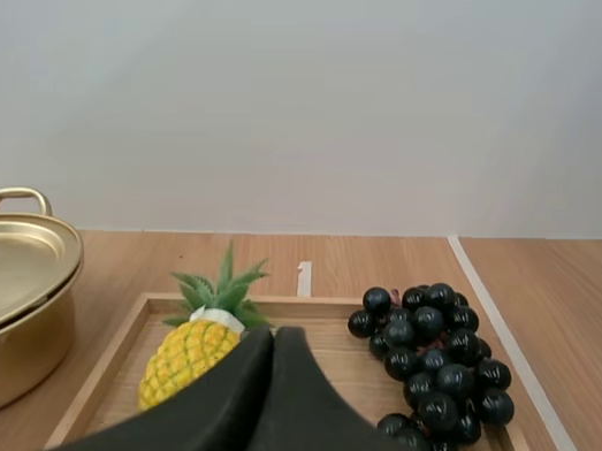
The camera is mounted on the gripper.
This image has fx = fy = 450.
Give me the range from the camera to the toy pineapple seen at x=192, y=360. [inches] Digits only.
9.6

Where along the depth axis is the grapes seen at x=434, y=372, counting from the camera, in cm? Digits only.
26.0

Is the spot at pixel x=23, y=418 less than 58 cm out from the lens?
yep

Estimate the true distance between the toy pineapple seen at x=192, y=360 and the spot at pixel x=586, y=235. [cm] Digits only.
47.2

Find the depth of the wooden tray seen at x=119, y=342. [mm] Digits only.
320

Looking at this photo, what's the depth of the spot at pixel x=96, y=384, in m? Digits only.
0.283

